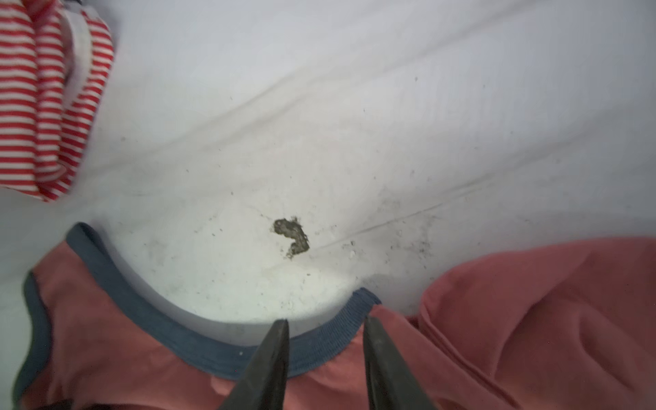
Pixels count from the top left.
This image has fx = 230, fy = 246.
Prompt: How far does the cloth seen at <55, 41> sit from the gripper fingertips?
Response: It measures 33.2 cm.

